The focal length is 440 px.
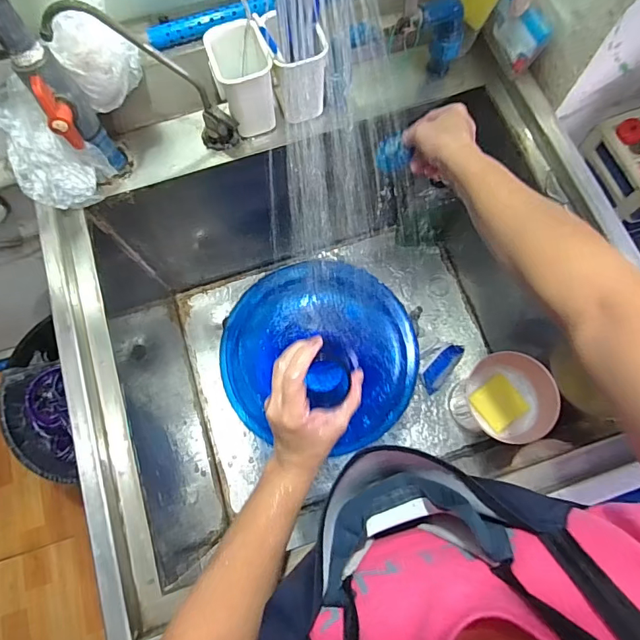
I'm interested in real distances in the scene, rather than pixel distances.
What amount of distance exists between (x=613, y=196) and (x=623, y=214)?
0.035 m

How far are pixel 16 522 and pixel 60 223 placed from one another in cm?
122.4

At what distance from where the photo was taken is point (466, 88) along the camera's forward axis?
68.3cm

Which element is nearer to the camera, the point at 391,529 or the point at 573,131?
the point at 391,529

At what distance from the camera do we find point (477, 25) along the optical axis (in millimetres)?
626

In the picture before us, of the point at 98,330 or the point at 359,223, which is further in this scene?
the point at 359,223

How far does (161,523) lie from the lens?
86.2 centimetres

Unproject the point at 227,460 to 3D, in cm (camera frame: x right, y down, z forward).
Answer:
(-19.0, 28.7, 89.8)

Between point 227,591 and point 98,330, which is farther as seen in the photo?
point 98,330

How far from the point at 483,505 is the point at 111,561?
1.301ft

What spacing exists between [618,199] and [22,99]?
895 millimetres

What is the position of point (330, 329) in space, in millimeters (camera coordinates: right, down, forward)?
(12, 11, 519)

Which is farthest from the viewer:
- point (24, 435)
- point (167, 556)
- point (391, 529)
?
point (24, 435)

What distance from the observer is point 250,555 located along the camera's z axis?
15.51 inches

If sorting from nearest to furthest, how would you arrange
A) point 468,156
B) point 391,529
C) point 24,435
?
point 391,529 < point 468,156 < point 24,435

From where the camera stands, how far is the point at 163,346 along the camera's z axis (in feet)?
3.140

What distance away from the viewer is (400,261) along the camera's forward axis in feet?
3.378

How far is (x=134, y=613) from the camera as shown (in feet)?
1.540

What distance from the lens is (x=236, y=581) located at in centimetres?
37.9

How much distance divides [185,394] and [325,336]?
0.525 meters

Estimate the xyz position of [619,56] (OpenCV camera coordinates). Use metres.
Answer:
(0.387, -0.341, 0.577)

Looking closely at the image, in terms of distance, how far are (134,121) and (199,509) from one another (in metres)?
0.707

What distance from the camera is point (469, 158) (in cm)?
46.5
